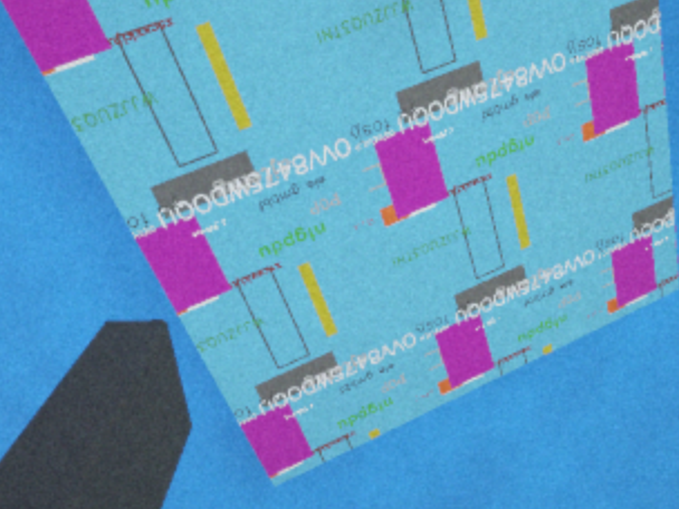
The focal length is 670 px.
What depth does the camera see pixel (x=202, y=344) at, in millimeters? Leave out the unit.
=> 192
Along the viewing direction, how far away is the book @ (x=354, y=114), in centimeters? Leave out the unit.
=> 17.6
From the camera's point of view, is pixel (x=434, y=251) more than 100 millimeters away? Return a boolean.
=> true
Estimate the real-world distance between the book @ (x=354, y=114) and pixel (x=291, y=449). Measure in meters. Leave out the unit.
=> 0.108
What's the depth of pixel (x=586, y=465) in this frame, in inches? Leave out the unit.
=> 11.7
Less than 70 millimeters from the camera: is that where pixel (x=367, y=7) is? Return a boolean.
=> false
